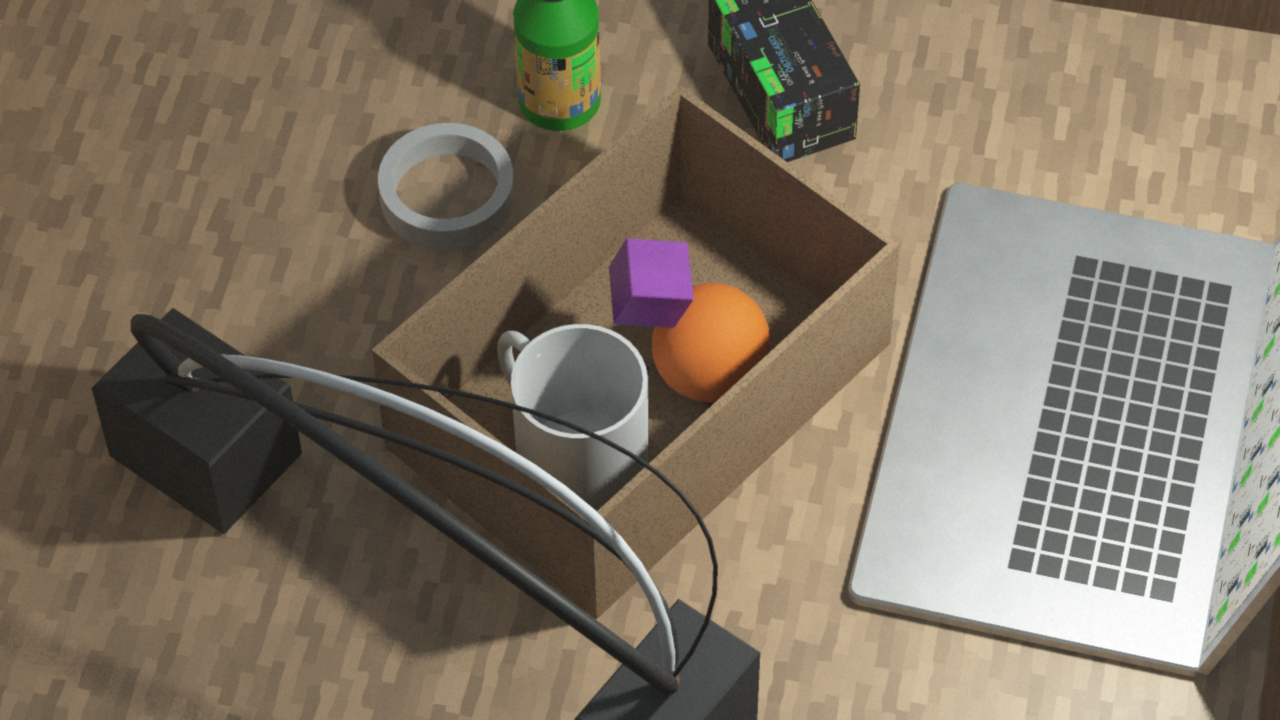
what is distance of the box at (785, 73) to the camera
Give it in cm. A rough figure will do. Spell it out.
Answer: two hundred thirty-seven centimetres
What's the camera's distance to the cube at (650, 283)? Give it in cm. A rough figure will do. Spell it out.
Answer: two hundred twenty centimetres
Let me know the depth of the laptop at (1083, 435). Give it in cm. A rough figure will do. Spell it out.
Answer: two hundred twenty-six centimetres
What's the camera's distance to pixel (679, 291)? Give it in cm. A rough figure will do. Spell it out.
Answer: two hundred twenty centimetres
